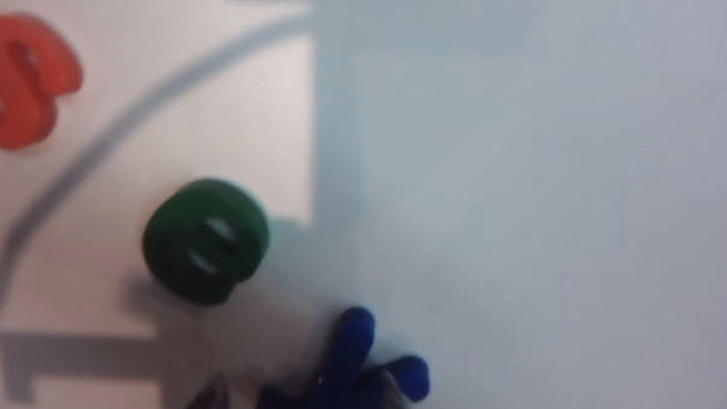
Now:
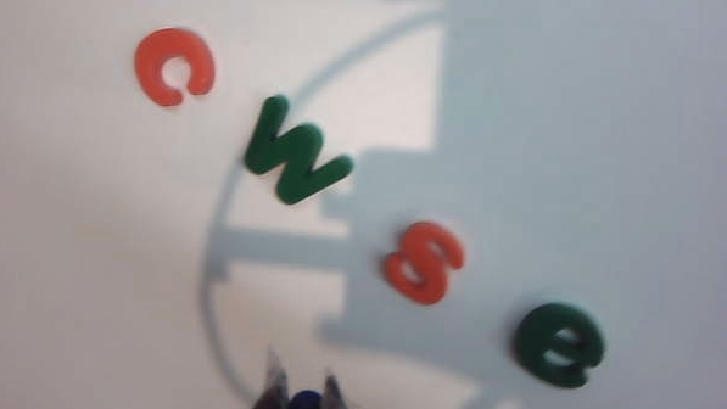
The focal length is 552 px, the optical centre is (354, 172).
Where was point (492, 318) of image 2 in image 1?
[120, 193]
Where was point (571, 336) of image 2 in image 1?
[223, 232]
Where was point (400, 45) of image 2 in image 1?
out of view
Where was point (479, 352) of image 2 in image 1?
[97, 242]
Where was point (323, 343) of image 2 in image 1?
out of view
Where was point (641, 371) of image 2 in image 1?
[318, 295]
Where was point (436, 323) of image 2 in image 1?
[35, 190]
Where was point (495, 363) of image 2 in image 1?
[120, 261]
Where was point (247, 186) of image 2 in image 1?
out of view
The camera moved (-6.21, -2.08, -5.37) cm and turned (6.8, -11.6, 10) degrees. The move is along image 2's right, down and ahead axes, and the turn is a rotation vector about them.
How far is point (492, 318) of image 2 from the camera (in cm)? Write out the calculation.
Same point in image 1: (120, 193)
Lens distortion: small
Corrected for the turn = (120, 193) rotated by (-6.8, 11.6, -10) degrees = (252, 285)
Disparity in x = 252 − 492 = -240 px
Pixels from centre = 252 − 354 = -102 px
Depth = (focal length × move right − pixels from centre × move ahead) / disparity = (552 × (-6.21) − (-102) × (-5.37)) / (-240) = (-3427.92 − 547.74) / (-240) = -3975.66 / (-240) = 16.6 cm
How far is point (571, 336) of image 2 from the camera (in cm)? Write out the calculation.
Same point in image 1: (223, 232)
Lens distortion: small
Corrected for the turn = (223, 232) rotated by (-6.8, 11.6, -10) degrees = (353, 309)
Disparity in x = 353 − 571 = -218 px
Pixels from centre = 353 − 354 = -1 px
Depth = (focal length × move right − pixels from centre × move ahead) / disparity = (552 × (-6.21) − (-1) × (-5.37)) / (-218) = (-3427.92 − 5.37) / (-218) = -3433.29 / (-218) = 15.7 cm
